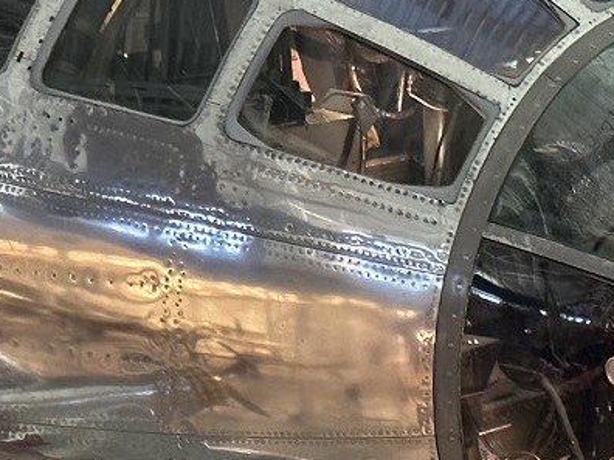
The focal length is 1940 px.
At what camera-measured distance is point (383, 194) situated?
4.28 m

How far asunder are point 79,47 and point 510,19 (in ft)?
3.23

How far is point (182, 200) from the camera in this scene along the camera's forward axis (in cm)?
430

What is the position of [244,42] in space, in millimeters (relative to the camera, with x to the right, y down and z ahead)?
(-141, -423, 4380)

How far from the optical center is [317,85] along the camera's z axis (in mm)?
4371

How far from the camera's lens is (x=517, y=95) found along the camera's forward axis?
4.35 metres

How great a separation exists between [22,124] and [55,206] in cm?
22

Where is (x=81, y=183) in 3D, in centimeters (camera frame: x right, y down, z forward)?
(-51, -10, 435)

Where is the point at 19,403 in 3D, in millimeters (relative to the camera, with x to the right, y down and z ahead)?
(-651, 396, 4373)

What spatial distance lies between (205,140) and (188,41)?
0.26m

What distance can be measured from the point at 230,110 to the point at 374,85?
1.07 ft

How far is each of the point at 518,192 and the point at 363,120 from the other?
376mm

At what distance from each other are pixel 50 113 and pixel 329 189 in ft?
2.19

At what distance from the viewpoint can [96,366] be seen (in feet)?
14.2

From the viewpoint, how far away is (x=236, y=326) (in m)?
4.27

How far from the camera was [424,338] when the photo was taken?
13.8 feet

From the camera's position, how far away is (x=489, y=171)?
426 centimetres

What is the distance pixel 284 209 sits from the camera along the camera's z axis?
4.28 m
